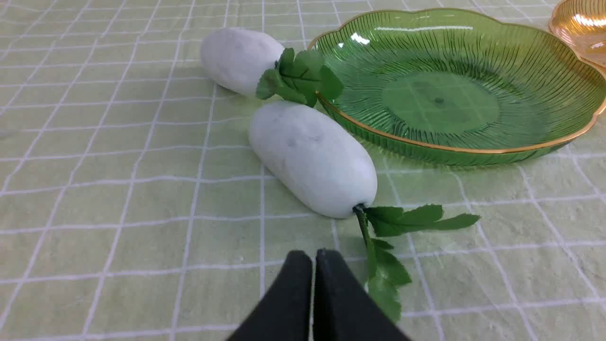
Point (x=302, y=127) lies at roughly 11 in from the camera.
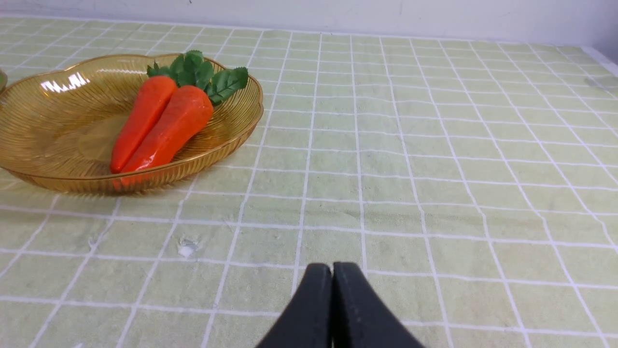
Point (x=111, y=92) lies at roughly 19 in from the camera.
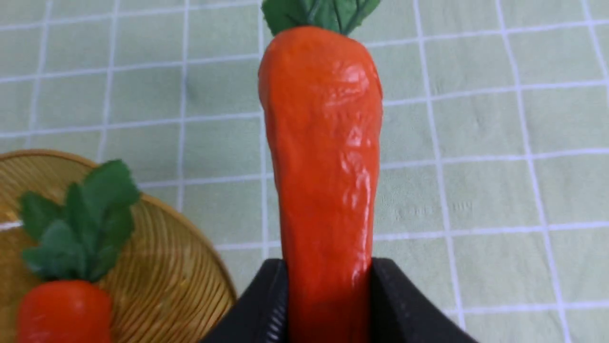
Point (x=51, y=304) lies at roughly 7 in from the camera.
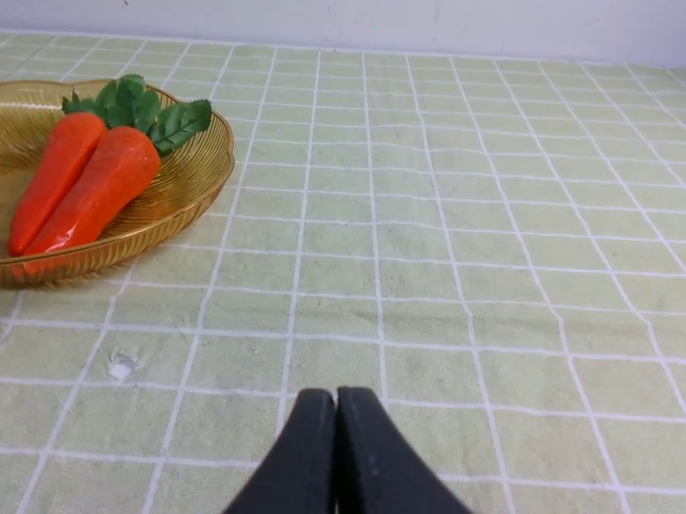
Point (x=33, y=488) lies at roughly 10 in from the camera.
